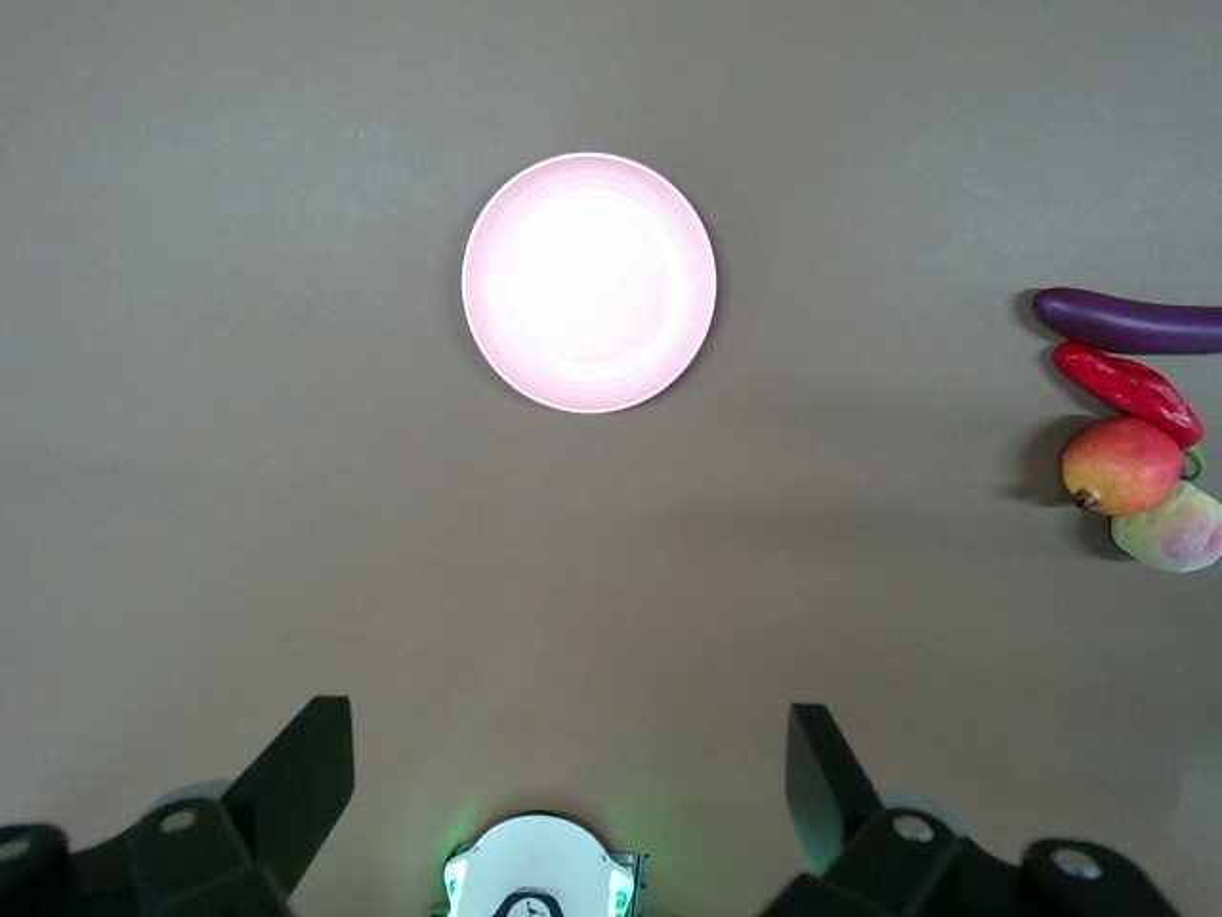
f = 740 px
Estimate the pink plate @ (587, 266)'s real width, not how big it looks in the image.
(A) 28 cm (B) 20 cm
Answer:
B
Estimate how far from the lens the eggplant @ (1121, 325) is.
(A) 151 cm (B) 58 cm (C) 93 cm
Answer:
B
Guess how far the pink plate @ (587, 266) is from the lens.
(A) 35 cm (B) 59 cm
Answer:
B
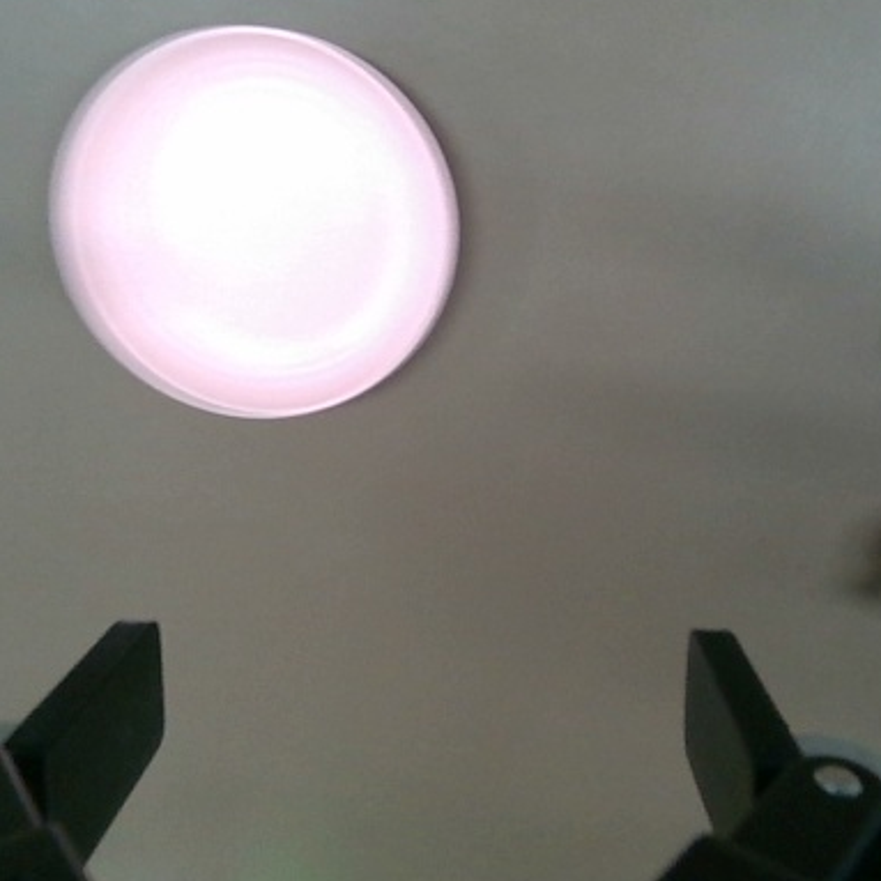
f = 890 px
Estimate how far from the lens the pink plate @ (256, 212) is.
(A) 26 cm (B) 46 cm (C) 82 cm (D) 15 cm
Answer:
B
